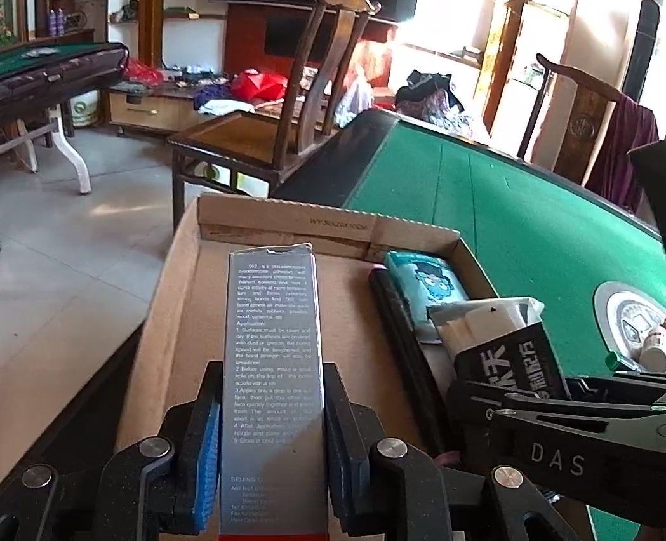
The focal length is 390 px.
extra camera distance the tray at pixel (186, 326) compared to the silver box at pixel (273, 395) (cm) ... 11.4
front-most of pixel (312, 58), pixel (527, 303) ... pixel (527, 303)
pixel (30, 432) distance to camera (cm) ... 74.4
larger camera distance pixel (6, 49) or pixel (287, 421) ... pixel (6, 49)
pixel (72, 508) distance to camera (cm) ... 5.2
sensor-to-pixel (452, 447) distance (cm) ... 17.6
